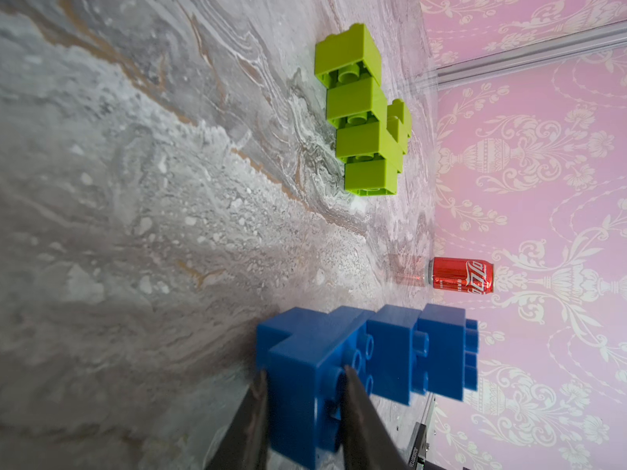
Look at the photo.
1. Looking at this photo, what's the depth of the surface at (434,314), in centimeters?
roughly 13.5cm
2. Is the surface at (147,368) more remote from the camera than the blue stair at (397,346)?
no
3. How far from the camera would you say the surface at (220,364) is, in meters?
roughly 0.106m
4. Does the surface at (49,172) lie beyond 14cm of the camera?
no
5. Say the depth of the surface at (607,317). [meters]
roughly 0.564m
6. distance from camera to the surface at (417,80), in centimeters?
roughly 43.7cm
